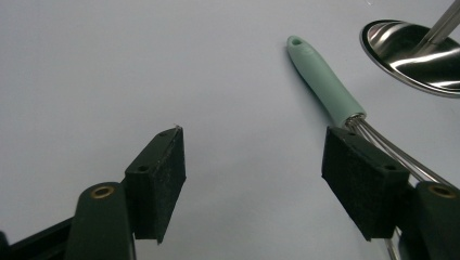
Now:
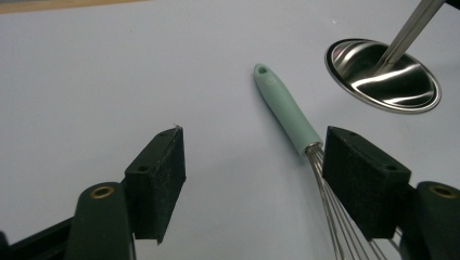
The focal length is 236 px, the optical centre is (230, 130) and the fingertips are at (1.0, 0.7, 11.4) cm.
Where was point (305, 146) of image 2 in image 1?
[346, 117]
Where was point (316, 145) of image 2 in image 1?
[358, 116]
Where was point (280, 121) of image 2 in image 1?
[316, 93]
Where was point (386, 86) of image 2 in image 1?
[429, 67]
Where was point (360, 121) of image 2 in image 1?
[398, 103]
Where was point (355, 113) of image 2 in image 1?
[393, 94]
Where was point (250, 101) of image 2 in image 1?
[281, 73]
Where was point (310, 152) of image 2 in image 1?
[353, 123]
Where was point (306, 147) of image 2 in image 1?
[347, 118]
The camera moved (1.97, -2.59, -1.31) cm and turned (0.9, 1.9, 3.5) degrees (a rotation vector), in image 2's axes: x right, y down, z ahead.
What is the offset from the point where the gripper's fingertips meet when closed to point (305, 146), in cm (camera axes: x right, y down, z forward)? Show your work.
In image 1: (346, 117)
Lens distortion: small
With the camera's turn undone = (346, 117) rotated by (-0.9, -1.9, -3.5) degrees = (335, 114)
Shift in y = 114 - 146 = -32 px
Pixels from centre = 114 - 130 = -16 px
Depth = (focal length * move down - pixels from centre * move ahead) / shift = (236 * (-2.59) - (-16) * (-1.31)) / (-32) = (-611.24 - 20.96) / (-32) = -632.2 / (-32) = 19.8 cm
Right of the camera = (x - centre x) * depth / focal length = (305 - 230) * 19.8 / 236 = 6.3 cm
Down from the camera = (y - centre y) * depth / focal length = (146 - 130) * 19.8 / 236 = 1.3 cm
Offset = (right, down, depth) - fingertips = (6.3, 1.3, 19.8) - (1.0, 0.7, 11.4) = (5.3, 0.6, 8.4) cm
Would closing now pinch that exact spot? no
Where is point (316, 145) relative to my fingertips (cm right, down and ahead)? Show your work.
In image 1: (358, 116)
Lens distortion: small
With the camera's turn undone = (358, 116) rotated by (-0.9, -1.9, -3.5) degrees = (347, 113)
Shift in y = 113 - 145 = -32 px
Pixels from centre = 113 - 130 = -17 px
Depth = (focal length * move down - pixels from centre * move ahead) / shift = (236 * (-2.59) - (-17) * (-1.31)) / (-32) = (-611.24 - 22.27) / (-32) = -633.51 / (-32) = 19.8 cm
Right of the camera = (x - centre x) * depth / focal length = (316 - 230) * 19.8 / 236 = 7.2 cm
Down from the camera = (y - centre y) * depth / focal length = (145 - 130) * 19.8 / 236 = 1.3 cm
Offset = (right, down, depth) - fingertips = (7.2, 1.3, 19.8) - (1.0, 0.7, 11.4) = (6.2, 0.6, 8.4) cm
Would closing now pinch that exact spot? no
